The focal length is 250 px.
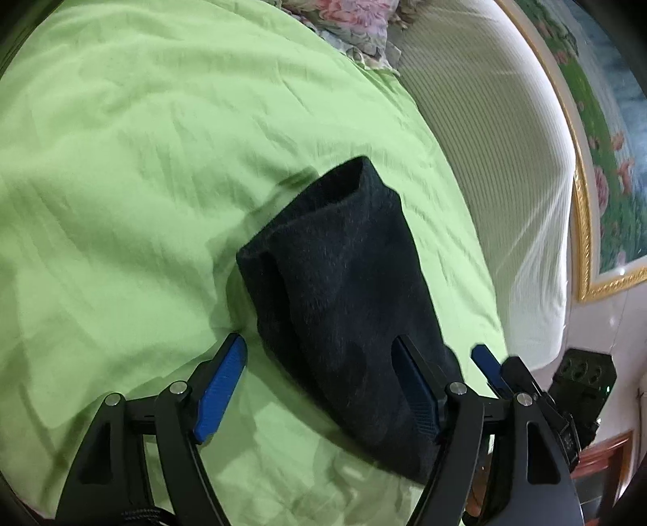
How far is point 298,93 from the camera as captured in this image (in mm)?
198

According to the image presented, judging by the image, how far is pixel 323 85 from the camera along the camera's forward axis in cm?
23.5

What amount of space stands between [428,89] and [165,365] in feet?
2.199

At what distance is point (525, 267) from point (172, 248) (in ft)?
2.851

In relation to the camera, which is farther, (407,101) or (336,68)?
(407,101)

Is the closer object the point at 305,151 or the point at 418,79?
the point at 305,151

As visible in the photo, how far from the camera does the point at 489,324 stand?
1.639 ft

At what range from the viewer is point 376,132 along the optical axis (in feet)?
0.985

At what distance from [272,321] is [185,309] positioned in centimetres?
4.6

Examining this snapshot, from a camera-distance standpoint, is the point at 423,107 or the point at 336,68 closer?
the point at 336,68

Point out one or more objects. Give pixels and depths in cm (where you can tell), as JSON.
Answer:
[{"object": "white striped headboard cushion", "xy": [497, 142], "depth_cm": 40.1}, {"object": "light green bedsheet", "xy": [142, 182]}]

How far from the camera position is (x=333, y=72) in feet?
0.860

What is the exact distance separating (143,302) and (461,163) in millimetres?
632

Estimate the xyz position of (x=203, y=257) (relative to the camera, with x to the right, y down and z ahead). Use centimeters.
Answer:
(-6.0, -0.7, 12.0)

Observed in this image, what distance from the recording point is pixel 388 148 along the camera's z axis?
31.4 cm

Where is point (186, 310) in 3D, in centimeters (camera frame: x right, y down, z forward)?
(-6.8, 2.0, 11.4)

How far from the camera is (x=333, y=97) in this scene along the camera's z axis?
0.803ft

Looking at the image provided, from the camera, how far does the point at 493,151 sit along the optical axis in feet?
1.373
